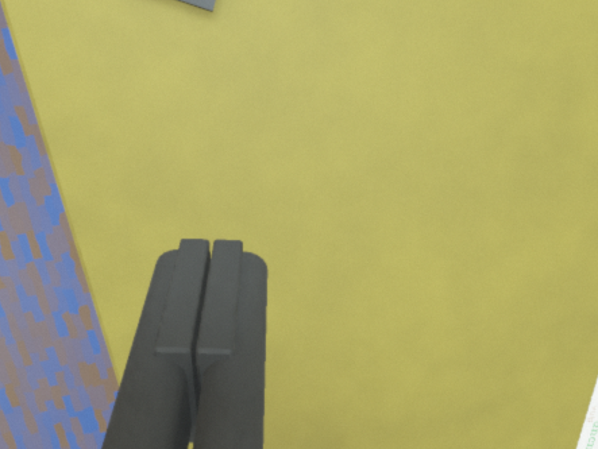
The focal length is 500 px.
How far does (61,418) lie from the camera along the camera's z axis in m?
1.11

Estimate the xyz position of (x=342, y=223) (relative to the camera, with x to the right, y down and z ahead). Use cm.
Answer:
(1.7, -0.1, 20.9)

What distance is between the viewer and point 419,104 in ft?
0.66

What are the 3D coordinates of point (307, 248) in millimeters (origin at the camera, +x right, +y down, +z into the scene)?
(3, 10, 209)

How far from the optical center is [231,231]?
0.20 m

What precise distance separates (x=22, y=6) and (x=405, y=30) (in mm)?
138

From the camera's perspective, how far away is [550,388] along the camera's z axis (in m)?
0.25

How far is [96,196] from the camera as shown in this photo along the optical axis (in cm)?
18.6

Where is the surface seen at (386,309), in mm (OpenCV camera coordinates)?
(38, 36, 225)

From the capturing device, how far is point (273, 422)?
231mm

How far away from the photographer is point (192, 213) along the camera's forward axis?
196 millimetres

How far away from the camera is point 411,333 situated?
0.757 ft

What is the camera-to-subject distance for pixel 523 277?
0.763 feet
